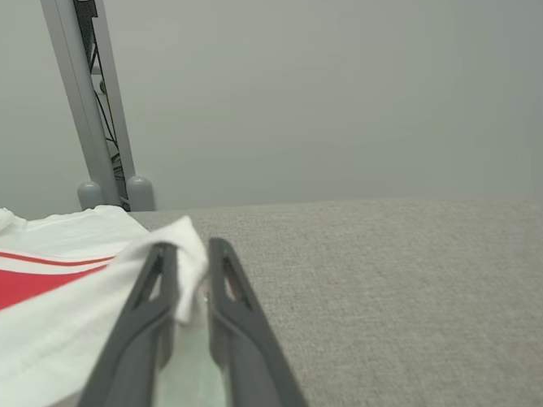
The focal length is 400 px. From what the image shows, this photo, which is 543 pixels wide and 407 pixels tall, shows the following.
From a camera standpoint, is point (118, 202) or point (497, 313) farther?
point (118, 202)

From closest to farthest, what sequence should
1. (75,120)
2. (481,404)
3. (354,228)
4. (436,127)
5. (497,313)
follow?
1. (481,404)
2. (497,313)
3. (354,228)
4. (75,120)
5. (436,127)

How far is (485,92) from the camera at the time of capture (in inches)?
23.44

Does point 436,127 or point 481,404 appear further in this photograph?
point 436,127

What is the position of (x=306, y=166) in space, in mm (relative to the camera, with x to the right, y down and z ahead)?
(49, -55, 619)

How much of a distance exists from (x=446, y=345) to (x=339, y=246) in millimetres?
88

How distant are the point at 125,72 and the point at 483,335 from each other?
483 mm

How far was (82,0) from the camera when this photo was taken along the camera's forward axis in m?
0.464

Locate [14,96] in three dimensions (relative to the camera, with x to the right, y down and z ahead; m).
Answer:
(-0.344, -0.147, 0.494)

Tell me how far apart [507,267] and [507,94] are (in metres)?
0.424

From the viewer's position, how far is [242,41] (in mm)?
517

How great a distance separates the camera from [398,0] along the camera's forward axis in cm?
52.1

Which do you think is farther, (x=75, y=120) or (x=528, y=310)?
(x=75, y=120)

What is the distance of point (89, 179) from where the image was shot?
57.1cm

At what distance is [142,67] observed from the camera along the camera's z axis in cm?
51.3

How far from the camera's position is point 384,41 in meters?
0.544

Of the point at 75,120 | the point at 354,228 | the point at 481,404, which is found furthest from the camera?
the point at 75,120

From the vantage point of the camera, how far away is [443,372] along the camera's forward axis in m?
0.191

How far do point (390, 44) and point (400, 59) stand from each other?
0.081 feet

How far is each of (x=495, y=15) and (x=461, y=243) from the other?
39.5cm

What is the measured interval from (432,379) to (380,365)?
2.2cm

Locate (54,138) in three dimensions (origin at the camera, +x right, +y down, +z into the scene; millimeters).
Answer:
(-307, -95, 532)

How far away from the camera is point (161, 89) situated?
20.89 inches
